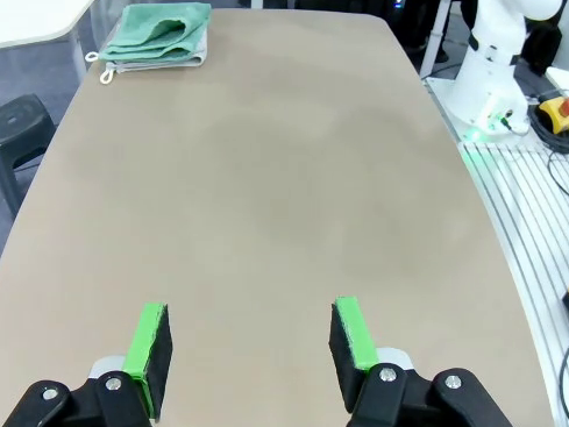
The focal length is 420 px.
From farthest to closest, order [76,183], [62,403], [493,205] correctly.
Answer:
[493,205] > [76,183] > [62,403]

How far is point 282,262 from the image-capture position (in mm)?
442

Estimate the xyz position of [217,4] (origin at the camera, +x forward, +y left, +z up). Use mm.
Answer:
(2975, 501, 1628)

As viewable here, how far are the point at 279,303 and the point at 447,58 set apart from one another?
8.404ft

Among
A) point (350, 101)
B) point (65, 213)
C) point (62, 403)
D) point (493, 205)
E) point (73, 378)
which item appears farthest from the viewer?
point (493, 205)

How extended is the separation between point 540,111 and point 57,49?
2.91 metres

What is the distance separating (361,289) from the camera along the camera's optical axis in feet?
1.41

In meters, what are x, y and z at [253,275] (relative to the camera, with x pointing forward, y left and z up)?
(0.429, 0.032, -0.063)

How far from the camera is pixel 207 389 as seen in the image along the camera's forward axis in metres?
0.35

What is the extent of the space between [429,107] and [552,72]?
73.3cm

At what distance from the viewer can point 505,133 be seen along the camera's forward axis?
0.83 metres

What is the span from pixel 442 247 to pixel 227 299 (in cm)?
25.4

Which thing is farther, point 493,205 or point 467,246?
point 493,205

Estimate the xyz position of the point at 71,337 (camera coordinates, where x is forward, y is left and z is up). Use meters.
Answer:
(0.362, 0.205, -0.123)

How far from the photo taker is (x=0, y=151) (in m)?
1.23

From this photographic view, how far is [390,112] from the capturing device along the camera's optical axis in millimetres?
638

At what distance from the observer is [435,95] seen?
0.92 m

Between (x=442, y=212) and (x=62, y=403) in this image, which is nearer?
(x=62, y=403)

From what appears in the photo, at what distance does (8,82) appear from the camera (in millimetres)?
2248

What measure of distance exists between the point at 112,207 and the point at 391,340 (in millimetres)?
345

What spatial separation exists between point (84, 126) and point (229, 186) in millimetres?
256

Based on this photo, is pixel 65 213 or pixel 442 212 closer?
pixel 65 213

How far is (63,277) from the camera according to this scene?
1.327ft
